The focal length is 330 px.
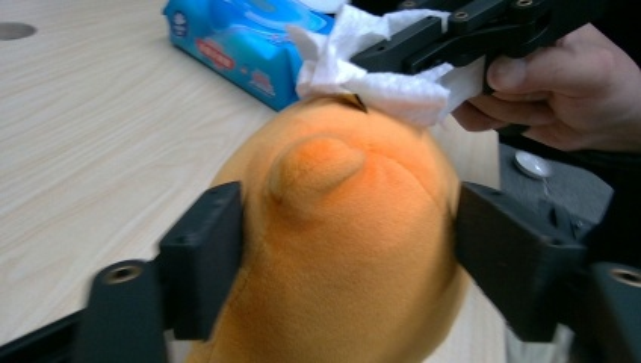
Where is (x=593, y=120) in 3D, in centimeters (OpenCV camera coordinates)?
(15.0, -3.4, 17.9)

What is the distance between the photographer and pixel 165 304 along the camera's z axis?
0.066 meters

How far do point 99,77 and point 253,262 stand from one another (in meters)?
0.316

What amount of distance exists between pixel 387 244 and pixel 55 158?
250 millimetres

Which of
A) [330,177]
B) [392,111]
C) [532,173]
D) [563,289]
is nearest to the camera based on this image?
[563,289]

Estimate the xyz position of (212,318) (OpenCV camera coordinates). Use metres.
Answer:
(-0.024, 0.030, 0.072)

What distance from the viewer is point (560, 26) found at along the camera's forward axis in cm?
13.4

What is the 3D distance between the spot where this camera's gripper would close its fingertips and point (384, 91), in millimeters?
41

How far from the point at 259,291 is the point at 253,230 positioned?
16 millimetres

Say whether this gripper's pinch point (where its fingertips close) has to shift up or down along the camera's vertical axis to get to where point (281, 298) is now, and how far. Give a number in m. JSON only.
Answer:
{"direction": "down", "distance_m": 0.022}

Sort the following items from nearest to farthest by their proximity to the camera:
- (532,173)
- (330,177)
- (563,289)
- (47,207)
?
(563,289) → (330,177) → (47,207) → (532,173)

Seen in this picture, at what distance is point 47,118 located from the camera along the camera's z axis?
0.835ft

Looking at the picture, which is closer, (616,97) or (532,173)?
(616,97)

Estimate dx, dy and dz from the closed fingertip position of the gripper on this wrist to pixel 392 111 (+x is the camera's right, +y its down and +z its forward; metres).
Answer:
(0.016, -0.033, 0.003)

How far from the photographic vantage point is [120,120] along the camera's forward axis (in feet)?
0.877

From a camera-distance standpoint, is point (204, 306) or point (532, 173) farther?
point (532, 173)

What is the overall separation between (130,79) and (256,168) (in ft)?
0.951

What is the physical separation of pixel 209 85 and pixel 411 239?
11.84 inches

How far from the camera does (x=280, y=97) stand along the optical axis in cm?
30.0

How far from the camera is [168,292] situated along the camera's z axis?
66 mm

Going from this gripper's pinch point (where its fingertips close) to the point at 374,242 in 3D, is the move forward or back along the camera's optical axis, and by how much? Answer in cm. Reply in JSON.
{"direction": "back", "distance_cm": 3.1}

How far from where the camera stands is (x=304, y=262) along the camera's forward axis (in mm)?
84

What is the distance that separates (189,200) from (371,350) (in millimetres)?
171

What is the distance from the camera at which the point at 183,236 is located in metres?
0.067

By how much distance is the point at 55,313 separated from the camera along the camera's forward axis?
15.6 cm

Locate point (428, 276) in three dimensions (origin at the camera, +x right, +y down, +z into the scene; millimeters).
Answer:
(29, 25, 88)

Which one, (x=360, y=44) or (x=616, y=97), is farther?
(x=616, y=97)
